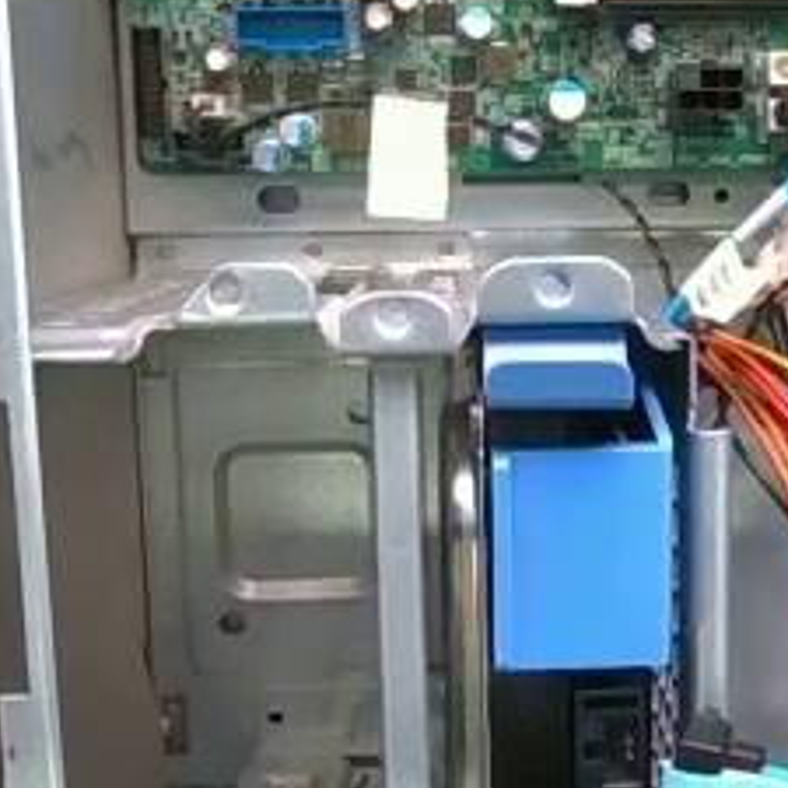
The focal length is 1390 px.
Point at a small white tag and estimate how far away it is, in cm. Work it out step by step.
Position in the image: (411, 166)
Opposite edges: (405, 217), (413, 98)
Apparent span = √((413 - 405)² + (217 - 98)²) = 119 px
Physical span ≈ 2.2 cm
Distance from the camera = focal length × physical span / apparent span = 1390 × 2.2 / 119 = 25.7 cm
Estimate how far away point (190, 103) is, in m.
0.288
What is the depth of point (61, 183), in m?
0.240
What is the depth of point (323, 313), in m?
0.158
